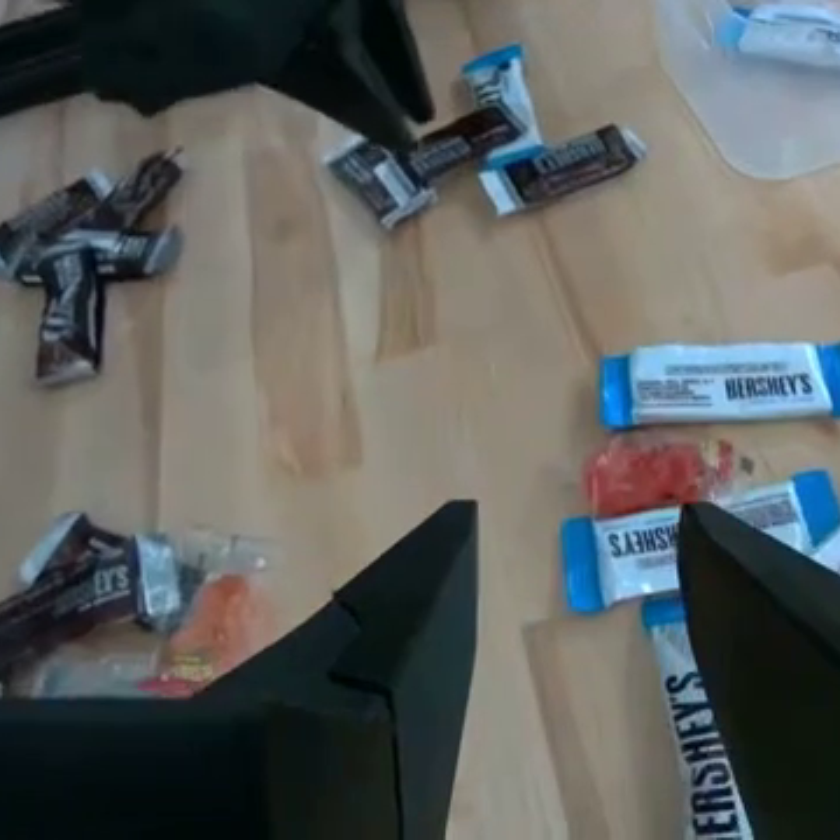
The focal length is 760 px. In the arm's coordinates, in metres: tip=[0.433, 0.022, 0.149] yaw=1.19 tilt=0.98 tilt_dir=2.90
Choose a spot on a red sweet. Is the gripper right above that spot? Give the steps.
Red sweet: at (659, 474)
Where the gripper would land: (658, 754)
Offset right in the image ≈ 0.010 m
Offset up in the image ≈ 0.086 m
Image right, in the arm's axes = (cos(yaw), sin(yaw)) = (cos(1.19), sin(1.19)) = (0.372, 0.928)
Image up, in the arm's axes = (-sin(yaw), cos(yaw)) = (-0.928, 0.372)
Move = offset right · image right + offset up · image up = 0.010 · (0.372, 0.928) + 0.086 · (-0.928, 0.372) = (-0.076, 0.041) m
New position = tip + move = (0.433, 0.022) + (-0.076, 0.041) = (0.357, 0.063) m
Length of the move = √((-0.076)² + 0.041²) = 0.086 m
Lined up (within 0.02 m)? 0.086 ≥ 0.02, so no
